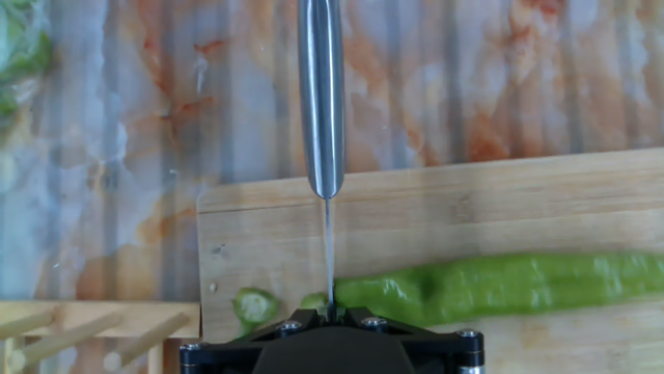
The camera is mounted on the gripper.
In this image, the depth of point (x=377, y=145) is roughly thirteen inches.
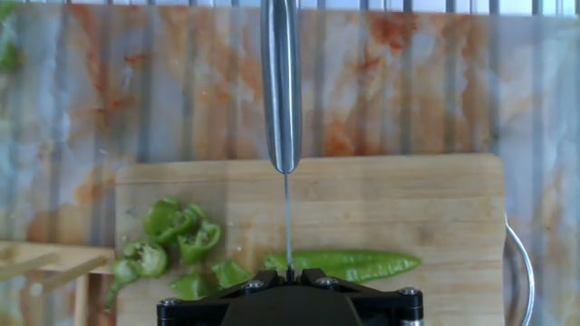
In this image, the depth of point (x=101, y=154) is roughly fifteen inches.
